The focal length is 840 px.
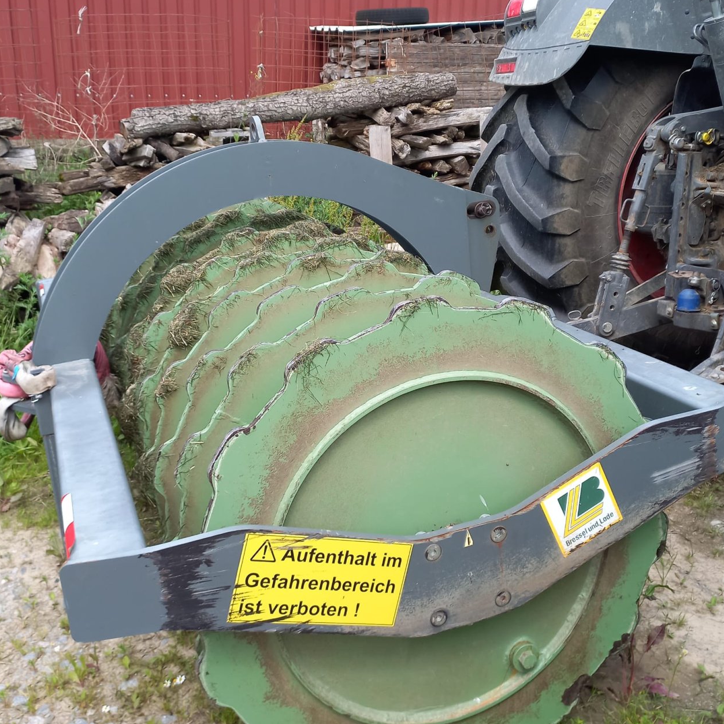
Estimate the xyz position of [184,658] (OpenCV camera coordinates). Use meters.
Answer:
(-0.46, 0.77, 2.19)

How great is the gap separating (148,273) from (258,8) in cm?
699

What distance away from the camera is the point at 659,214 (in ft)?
9.35

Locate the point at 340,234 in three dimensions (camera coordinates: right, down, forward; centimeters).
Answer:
(-7, -42, 275)

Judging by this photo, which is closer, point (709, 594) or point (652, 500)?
point (652, 500)

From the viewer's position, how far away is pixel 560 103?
3.01 metres

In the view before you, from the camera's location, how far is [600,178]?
2.97 m

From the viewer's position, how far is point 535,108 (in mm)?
3090

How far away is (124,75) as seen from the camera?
808 centimetres

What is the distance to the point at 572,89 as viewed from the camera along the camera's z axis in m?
2.99

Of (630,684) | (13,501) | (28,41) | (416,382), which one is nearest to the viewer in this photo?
(416,382)

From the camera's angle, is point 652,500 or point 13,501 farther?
point 13,501

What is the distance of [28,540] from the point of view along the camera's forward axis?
9.05 feet

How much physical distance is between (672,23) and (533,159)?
2.09ft

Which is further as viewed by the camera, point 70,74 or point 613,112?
point 70,74

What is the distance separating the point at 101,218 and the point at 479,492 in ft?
3.92

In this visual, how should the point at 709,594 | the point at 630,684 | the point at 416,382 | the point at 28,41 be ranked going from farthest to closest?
1. the point at 28,41
2. the point at 709,594
3. the point at 630,684
4. the point at 416,382

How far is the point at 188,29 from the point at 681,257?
7128 mm

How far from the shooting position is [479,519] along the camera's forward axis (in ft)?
5.09

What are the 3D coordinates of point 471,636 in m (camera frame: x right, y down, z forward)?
(0.22, 0.55, 1.69)

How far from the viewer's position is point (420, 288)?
5.45ft

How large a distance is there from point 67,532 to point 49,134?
7.13 m

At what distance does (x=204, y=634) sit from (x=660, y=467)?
926 mm
